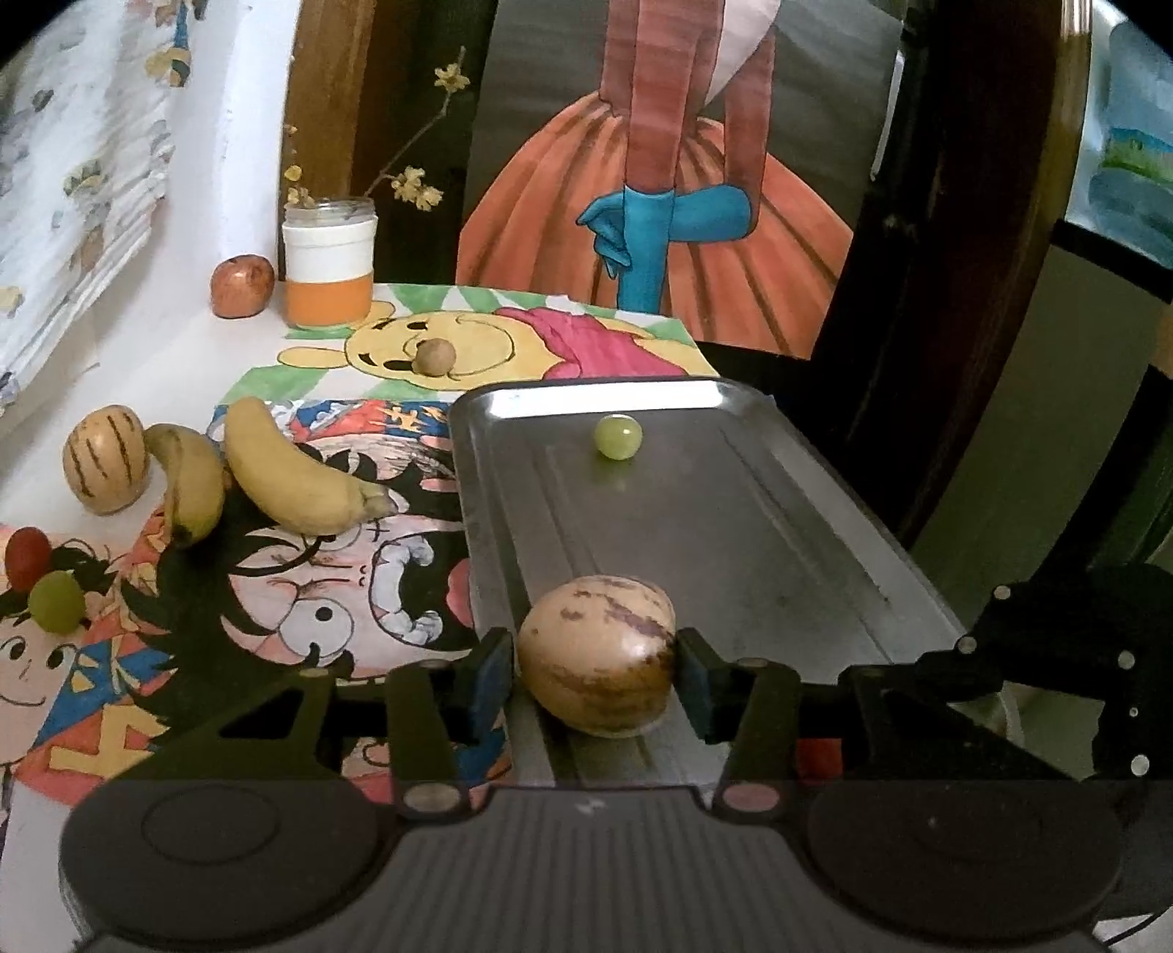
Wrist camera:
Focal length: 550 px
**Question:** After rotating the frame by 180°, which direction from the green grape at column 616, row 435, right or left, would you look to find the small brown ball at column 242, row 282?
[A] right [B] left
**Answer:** [A]

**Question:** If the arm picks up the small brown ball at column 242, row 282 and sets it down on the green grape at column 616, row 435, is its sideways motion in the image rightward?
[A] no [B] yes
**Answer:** [B]

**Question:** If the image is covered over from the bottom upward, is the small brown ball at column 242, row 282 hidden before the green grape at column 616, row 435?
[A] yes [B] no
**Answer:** [B]

